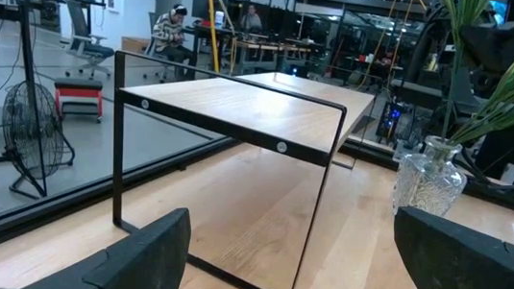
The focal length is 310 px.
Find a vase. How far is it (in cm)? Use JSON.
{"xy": [429, 182], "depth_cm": 40.1}
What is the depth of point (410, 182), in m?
0.415
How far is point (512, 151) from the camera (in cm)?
83.3
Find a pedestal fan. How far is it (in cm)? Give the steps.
Location: (35, 139)
Edges: (5, 143), (63, 136)
Apparent size = √((63 − 5)² + (143 − 136)²) = 58 px
Real size ≈ 33.8 cm
Depth = focal length × real size / apparent size = 310 × 33.8 / 58 = 180.7 cm
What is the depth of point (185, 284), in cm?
27.8
